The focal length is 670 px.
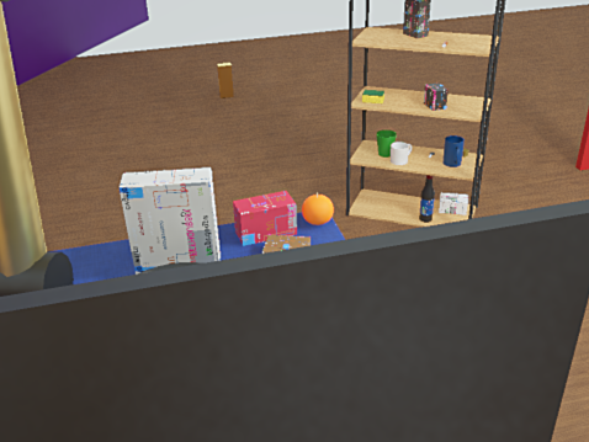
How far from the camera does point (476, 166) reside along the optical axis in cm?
278.5

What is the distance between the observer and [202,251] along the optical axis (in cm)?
126.5

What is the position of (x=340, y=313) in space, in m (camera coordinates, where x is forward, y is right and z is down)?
(0.560, 0.039, 0.078)

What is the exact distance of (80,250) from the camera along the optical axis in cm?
137.4

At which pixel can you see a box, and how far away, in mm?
[170, 217], 1221 mm

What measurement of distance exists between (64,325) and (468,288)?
33.5cm

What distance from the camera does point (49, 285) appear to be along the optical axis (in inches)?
42.55

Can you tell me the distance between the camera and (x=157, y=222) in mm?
1224

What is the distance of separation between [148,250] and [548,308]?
0.81 metres

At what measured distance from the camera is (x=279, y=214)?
4.473 feet

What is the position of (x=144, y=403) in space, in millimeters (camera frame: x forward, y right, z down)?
(556, -125, 153)

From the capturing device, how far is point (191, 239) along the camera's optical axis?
1.25 metres

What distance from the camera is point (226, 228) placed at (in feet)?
4.70
